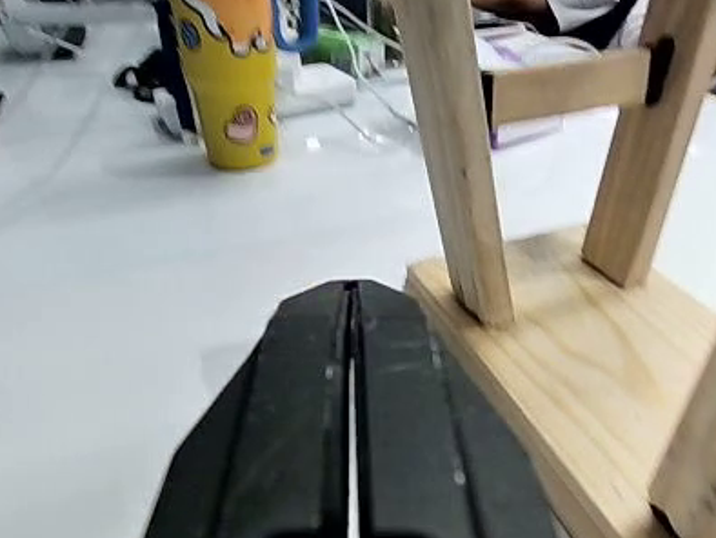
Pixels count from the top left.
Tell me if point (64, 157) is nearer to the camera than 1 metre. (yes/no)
yes
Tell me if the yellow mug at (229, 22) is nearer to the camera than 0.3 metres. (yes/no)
no
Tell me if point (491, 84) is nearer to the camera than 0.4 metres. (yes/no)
yes
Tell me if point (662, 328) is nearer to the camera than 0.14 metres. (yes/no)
no
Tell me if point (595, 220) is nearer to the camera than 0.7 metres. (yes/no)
yes
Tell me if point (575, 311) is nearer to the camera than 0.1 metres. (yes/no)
no
